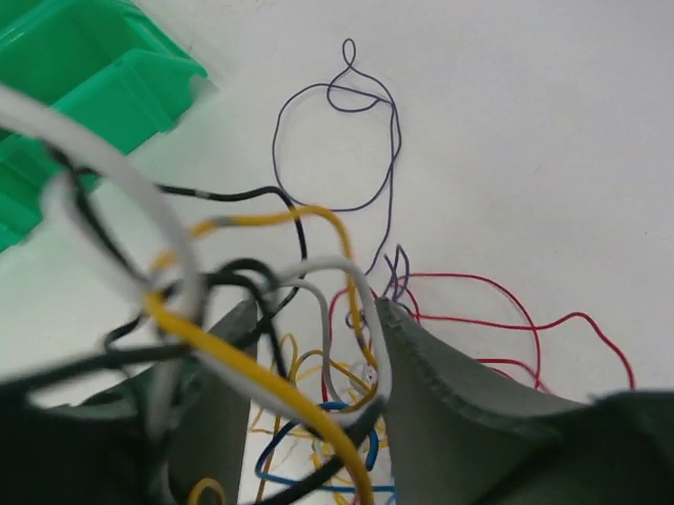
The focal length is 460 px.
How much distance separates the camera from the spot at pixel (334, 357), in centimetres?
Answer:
29.9
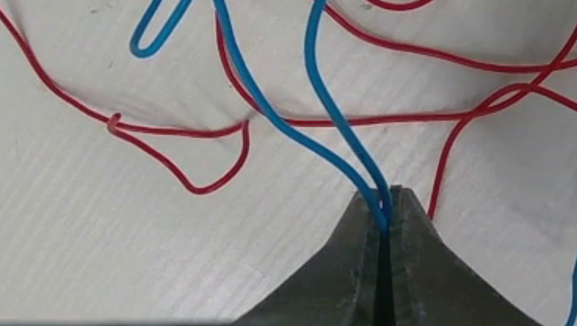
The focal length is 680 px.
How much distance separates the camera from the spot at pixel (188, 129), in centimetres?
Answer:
22.1
